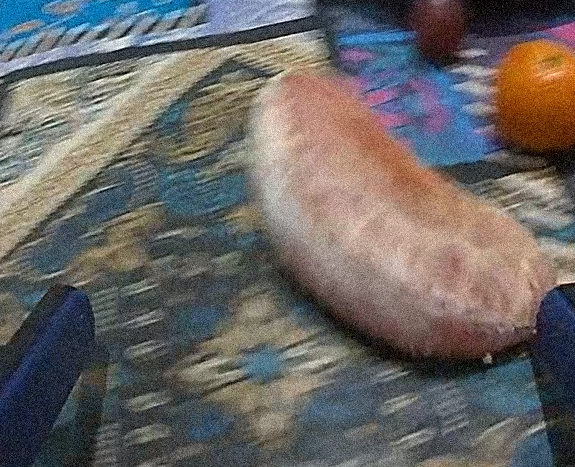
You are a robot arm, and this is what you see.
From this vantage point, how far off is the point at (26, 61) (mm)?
It's roughly 191 millimetres from the lens.
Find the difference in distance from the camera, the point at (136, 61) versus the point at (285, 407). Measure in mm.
About 67 millimetres further away.
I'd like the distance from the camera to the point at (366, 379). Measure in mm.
About 118 millimetres.
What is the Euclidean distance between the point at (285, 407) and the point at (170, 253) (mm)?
Roughly 51 millimetres in a straight line.
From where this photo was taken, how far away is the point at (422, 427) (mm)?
Approximately 110 millimetres.
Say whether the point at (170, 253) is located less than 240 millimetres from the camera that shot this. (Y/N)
Y.
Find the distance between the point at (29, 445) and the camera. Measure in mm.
Looks like 81 millimetres.
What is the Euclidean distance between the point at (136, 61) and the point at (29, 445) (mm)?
They're about 143 millimetres apart.
